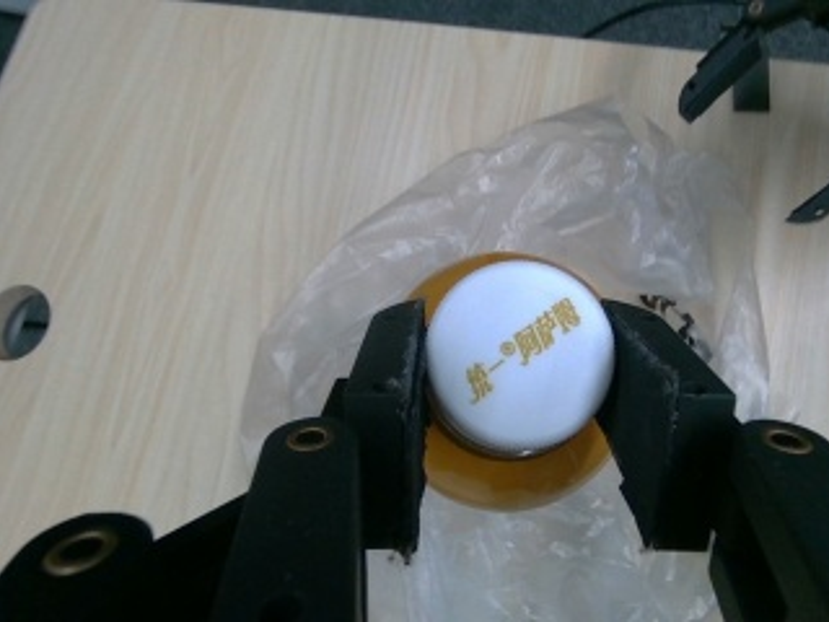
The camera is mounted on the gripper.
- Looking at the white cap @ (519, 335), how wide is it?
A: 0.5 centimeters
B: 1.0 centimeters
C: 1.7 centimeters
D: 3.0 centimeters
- D
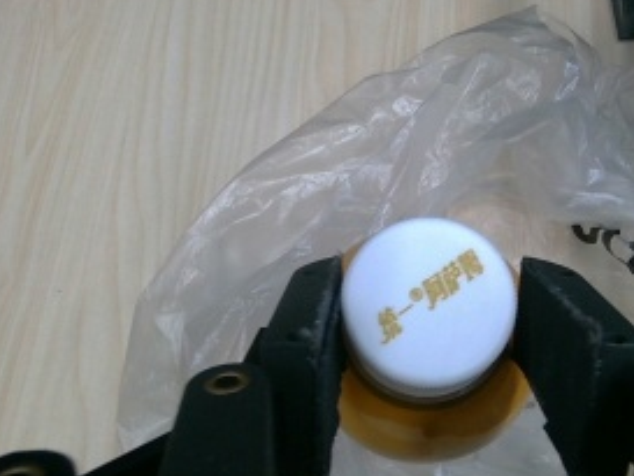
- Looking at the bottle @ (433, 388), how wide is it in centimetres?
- 2.8 centimeters
